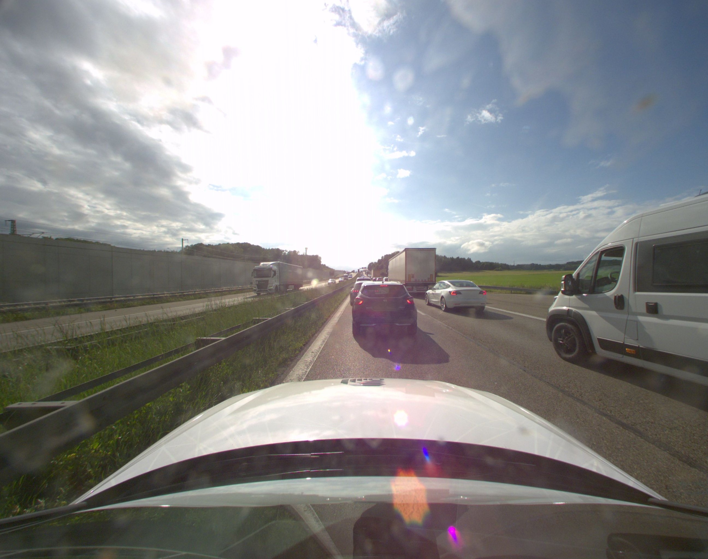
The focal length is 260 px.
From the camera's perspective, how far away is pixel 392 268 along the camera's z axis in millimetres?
32315

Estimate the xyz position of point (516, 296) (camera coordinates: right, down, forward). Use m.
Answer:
(12.67, 1.46, 21.25)

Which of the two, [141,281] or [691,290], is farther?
[141,281]

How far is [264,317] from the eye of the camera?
6.13 meters

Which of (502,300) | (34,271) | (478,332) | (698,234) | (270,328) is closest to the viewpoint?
(698,234)

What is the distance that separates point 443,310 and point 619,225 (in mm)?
8557

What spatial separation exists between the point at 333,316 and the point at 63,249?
86.7 feet

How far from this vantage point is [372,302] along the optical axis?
22.3 ft

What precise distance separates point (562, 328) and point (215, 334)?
6113 mm

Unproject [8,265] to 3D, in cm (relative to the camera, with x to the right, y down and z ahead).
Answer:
(-2460, -87, 1857)

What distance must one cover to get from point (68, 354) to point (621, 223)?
766 cm

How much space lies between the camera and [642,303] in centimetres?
351

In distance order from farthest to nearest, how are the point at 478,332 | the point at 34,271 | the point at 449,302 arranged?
1. the point at 34,271
2. the point at 449,302
3. the point at 478,332

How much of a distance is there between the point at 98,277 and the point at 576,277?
114 ft

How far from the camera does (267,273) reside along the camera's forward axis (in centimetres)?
3482

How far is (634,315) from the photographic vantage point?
359cm

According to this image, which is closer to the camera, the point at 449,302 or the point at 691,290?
the point at 691,290

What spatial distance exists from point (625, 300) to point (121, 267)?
3685 cm

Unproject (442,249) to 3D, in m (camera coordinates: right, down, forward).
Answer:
(6.93, -2.32, 21.88)

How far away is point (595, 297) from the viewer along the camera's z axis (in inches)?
165

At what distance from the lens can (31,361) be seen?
10.4ft

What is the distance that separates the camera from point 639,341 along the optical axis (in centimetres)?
354

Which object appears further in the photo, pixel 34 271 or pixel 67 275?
pixel 67 275
